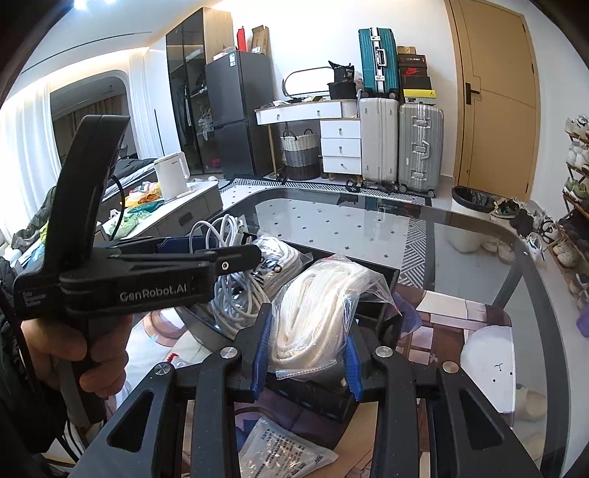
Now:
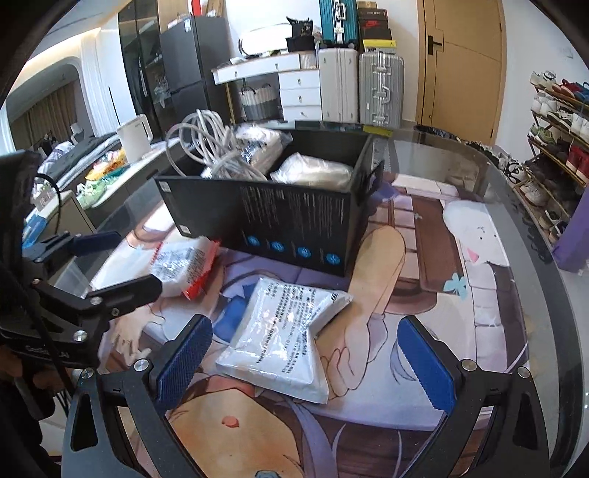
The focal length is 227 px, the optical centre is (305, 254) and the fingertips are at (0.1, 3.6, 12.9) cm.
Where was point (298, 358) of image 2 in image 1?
out of view
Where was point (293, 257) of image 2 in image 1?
[296, 402]
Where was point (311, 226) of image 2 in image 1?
[312, 397]
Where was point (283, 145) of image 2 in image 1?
[303, 264]
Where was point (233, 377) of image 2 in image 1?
out of view
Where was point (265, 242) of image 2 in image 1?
[271, 385]
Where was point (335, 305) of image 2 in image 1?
[318, 464]
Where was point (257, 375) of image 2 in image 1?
out of view
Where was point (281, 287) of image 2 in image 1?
[275, 436]
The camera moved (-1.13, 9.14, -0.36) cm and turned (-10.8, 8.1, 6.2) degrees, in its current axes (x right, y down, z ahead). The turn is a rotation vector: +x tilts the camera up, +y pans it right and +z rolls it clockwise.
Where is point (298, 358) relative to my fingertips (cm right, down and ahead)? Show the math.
In image 1: out of view, so can't triangulate
Estimated depth ≈ 11.5 cm
Right of the camera ≈ -0.4 cm
Down from the camera ≈ 5.7 cm
From the fingertips = (right, down, depth) - fingertips = (-0.4, 5.7, 11.5) - (0.1, 3.6, 12.9) = (-0.5, 2.1, -1.4) cm
Between the fingers? maybe
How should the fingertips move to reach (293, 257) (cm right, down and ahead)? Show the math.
In image 1: (296, 402)
Lens distortion: too large to triangulate
Estimated depth ≈ 17.3 cm
Right of the camera = (x - centre x) × depth / focal length = (293 - 305) × 17.3 / 227 = -0.9 cm
Down from the camera = (y - centre y) × depth / focal length = (257 - 254) × 17.3 / 227 = 0.2 cm
From the fingertips = (right, down, depth) - fingertips = (-0.9, 0.2, 17.3) - (0.1, 3.6, 12.9) = (-1.0, -3.4, 4.4) cm
Between the fingers? no
